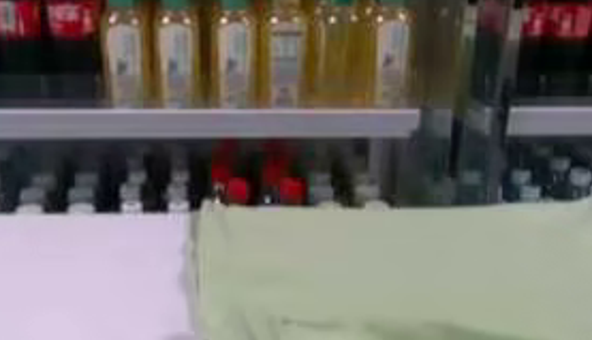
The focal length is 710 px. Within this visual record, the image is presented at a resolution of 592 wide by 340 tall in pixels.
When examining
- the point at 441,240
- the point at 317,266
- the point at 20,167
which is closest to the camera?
the point at 317,266

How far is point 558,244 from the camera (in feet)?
1.42

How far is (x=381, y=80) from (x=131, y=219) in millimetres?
617

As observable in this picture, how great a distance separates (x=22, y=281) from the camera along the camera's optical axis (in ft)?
1.18

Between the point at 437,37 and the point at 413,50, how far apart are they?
6.3 cm

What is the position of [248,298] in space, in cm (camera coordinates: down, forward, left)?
(6.5, 35.4, 2.4)

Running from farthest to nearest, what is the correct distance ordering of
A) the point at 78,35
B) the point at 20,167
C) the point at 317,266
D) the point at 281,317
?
the point at 20,167, the point at 78,35, the point at 317,266, the point at 281,317

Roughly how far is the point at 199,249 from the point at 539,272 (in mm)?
189

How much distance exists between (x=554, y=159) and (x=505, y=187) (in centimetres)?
11.6

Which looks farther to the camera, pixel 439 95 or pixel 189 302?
pixel 439 95

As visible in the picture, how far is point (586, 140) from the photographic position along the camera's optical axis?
4.243 feet

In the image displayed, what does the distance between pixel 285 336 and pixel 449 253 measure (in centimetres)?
13.1

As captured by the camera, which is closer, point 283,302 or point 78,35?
point 283,302

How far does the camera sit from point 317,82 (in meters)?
0.99

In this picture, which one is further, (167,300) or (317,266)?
(317,266)

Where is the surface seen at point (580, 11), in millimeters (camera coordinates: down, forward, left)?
(-216, 1010, -389)

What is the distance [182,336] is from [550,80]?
0.86 meters

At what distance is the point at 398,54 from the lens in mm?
982

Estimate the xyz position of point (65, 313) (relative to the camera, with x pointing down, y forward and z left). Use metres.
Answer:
(0.070, 0.333, 0.113)

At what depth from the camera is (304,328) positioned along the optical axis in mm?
332

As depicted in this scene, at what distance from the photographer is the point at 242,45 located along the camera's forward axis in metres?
0.95

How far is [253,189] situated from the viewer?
1.07m

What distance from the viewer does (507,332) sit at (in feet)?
1.11
